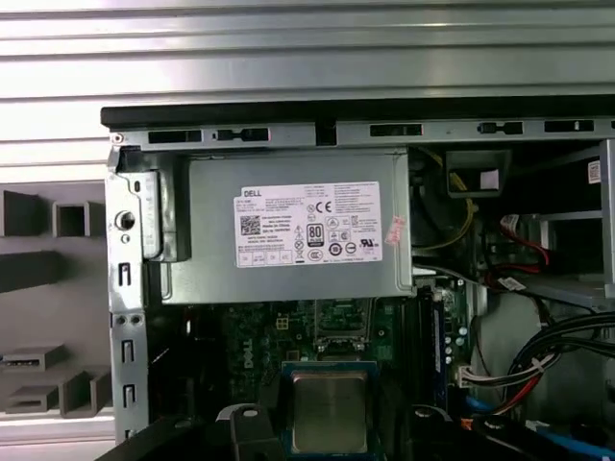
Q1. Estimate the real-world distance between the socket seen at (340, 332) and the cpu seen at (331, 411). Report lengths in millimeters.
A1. 195 millimeters

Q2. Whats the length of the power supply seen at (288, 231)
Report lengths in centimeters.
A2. 11.7 centimeters

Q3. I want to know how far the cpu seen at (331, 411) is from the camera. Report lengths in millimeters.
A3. 148 millimeters

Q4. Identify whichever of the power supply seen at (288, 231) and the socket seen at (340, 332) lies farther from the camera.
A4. the socket

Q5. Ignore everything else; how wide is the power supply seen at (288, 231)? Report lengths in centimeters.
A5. 7.8 centimeters

